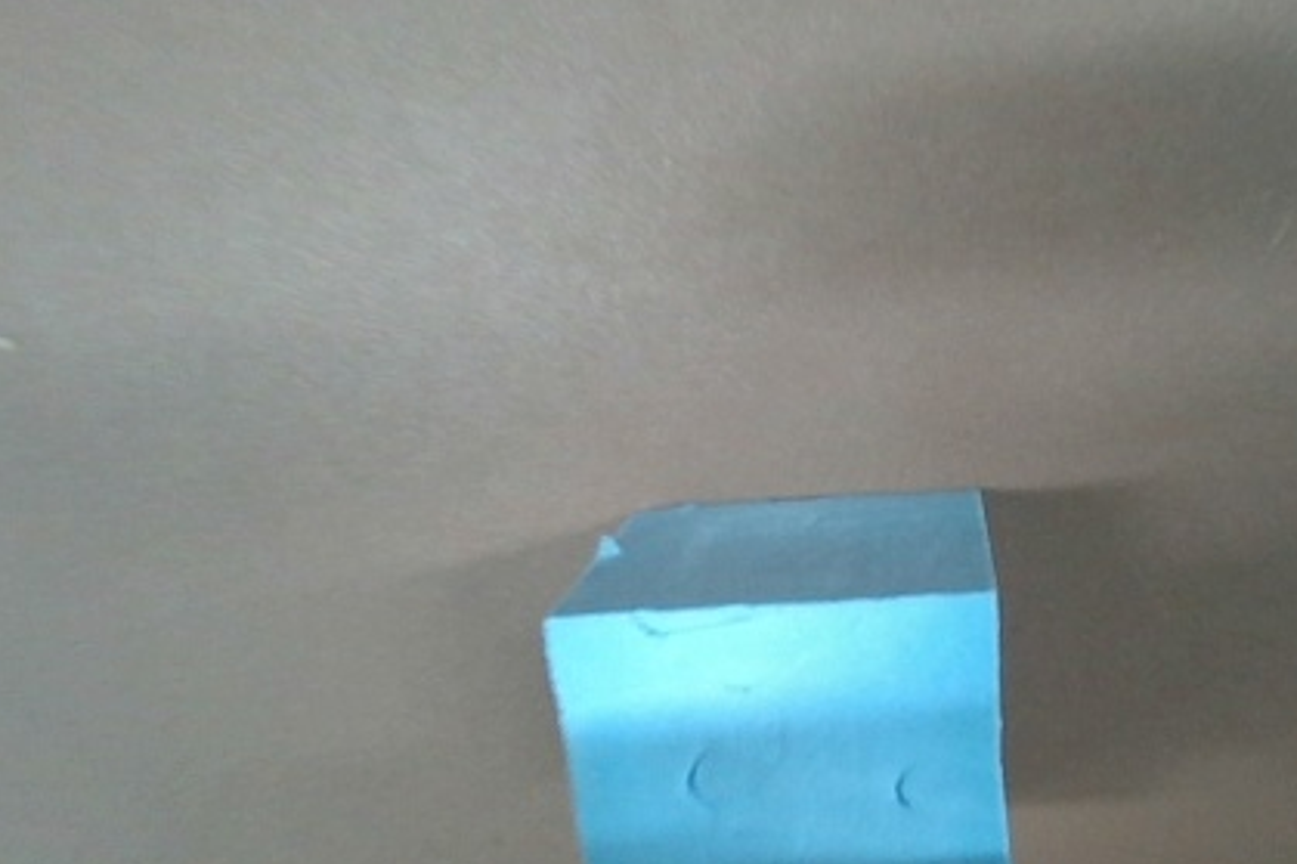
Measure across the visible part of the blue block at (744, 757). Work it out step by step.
True size: about 5.5 cm
Opposite edges: (568, 769), (1001, 742)
Apparent size = sqrt((1001 - 568)^2 + (769 - 742)^2) = 434 px
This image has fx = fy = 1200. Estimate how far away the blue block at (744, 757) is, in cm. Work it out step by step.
Depth = focal length * true size / apparent size = 1200 * 5.5 / 434 = 15.2 cm
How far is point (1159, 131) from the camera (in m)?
0.18
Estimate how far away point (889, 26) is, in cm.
18.2
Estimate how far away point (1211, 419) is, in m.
0.19
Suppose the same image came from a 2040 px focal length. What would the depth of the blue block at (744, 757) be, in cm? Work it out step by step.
Depth = focal length * true size / apparent size = 2040 * 5.5 / 434 = 25.9 cm
